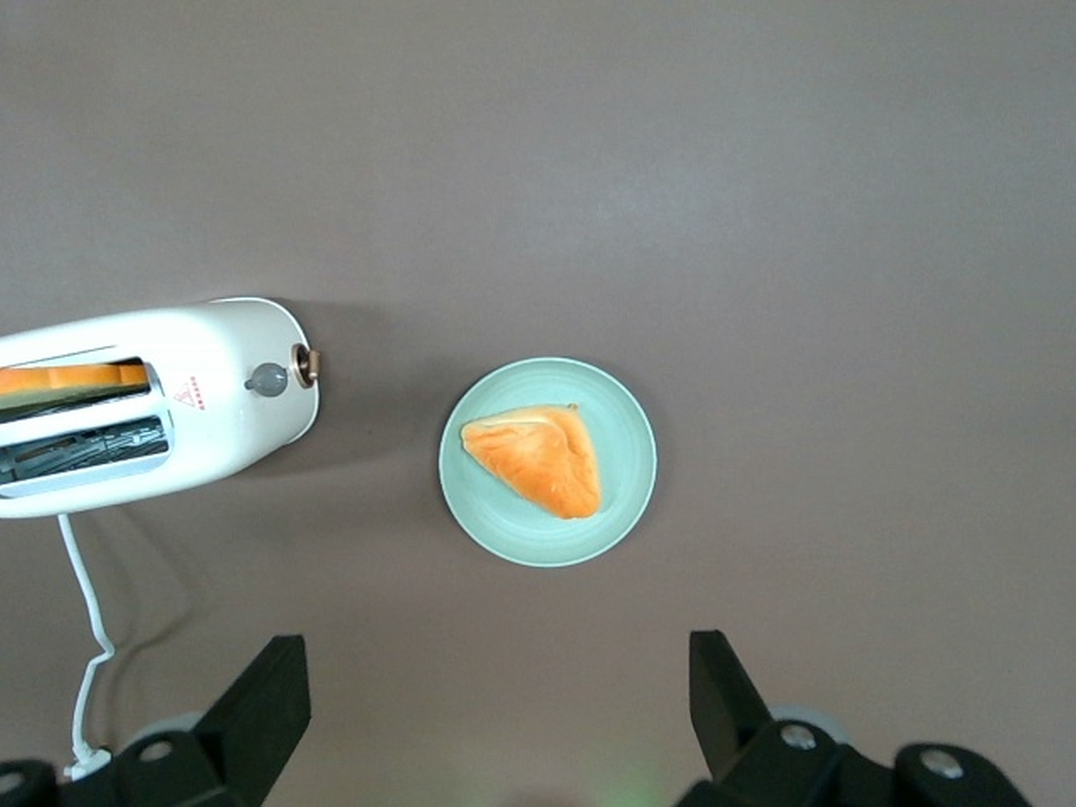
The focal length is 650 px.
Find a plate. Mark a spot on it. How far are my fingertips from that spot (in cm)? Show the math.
Where the fingertips would meet: pixel (504, 627), depth ≈ 15.5 cm
Plate: pixel (513, 528), depth ≈ 62.0 cm
Ahead = object depth − fingertip depth = 62.0 − 15.5 = 46.5 cm
Right of the fingertips ≈ -2.1 cm
Down from the fingertips ≈ 6.5 cm
Straight-line distance = √(ahead² + right² + down²) = √(46.5² + (-2.1)² + 6.5²) = 47.0 cm
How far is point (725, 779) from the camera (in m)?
0.08
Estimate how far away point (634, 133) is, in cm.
57.1
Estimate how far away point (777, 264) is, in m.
0.59
